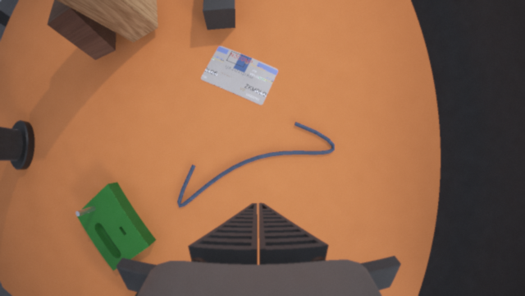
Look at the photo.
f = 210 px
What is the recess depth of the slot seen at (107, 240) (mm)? Around 11 mm
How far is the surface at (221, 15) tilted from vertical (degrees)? Around 0 deg
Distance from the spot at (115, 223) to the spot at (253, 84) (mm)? Around 249 mm
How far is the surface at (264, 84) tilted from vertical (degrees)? Around 90 deg
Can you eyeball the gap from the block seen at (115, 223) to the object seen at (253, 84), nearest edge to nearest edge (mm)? Around 176 mm
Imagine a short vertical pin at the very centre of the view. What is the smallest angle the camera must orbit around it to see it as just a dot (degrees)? Around 6 deg
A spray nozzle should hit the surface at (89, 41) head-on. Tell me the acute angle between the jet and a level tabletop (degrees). Around 0 deg
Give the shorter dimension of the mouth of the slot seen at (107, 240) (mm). Around 17 mm
